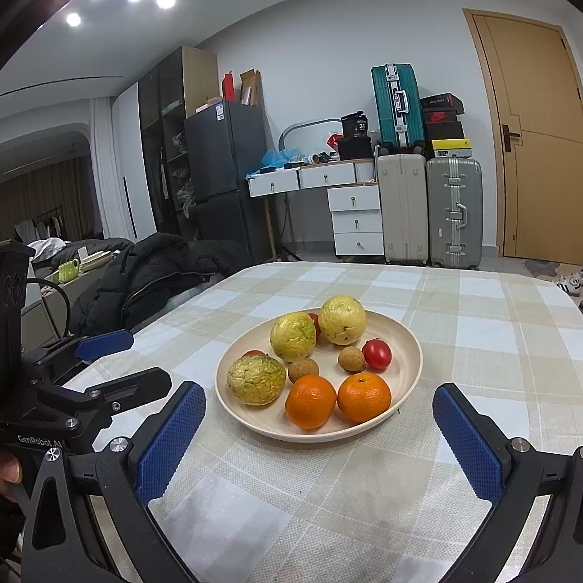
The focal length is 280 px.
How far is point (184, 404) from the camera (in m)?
0.087
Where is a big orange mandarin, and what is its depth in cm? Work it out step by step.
Position in the image: (365, 395)
Endpoints: (339, 408), (387, 384)
Apparent size = sqrt((387 - 339)**2 + (408 - 384)**2) = 54 px
True size ~ 4.4 cm
Depth = focal length * true size / apparent size = 280 * 4.4 / 54 = 22.8 cm
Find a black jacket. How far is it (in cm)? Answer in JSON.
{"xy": [165, 265], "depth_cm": 80.7}
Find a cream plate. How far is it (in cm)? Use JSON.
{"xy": [270, 421], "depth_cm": 23.3}
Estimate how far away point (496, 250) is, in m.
2.551
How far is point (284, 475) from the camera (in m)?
0.186
